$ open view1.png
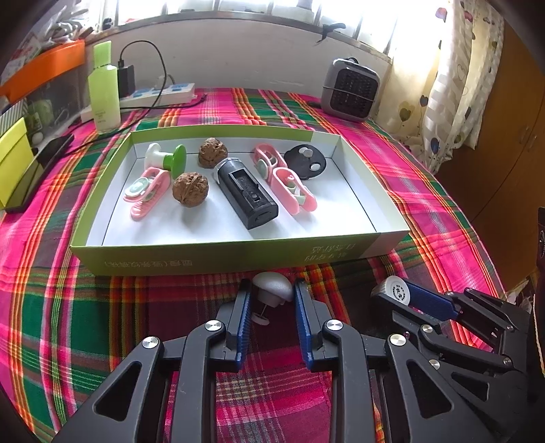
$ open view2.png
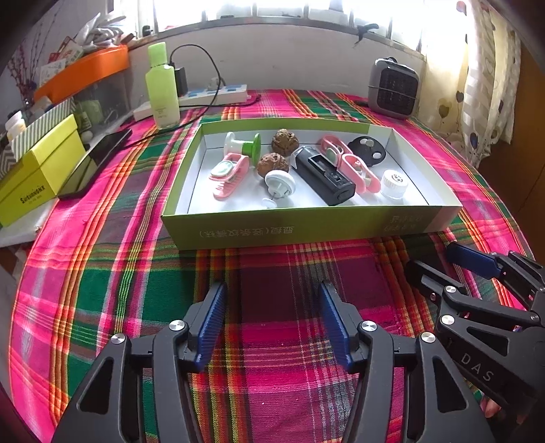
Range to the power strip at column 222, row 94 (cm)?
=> 34.3cm
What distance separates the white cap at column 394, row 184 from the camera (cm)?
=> 16.8cm
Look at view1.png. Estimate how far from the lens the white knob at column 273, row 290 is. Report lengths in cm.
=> 11.0cm
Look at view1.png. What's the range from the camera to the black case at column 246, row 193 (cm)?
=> 15.5cm
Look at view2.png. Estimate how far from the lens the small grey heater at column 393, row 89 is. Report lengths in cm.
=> 31.4cm
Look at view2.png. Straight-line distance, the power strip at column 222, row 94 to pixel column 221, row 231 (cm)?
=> 35.0cm
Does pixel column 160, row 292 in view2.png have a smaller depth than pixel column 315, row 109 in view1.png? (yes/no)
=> yes
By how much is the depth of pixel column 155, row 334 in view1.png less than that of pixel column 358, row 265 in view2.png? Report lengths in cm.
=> 3.7cm
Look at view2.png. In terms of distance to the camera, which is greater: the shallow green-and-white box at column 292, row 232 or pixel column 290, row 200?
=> pixel column 290, row 200
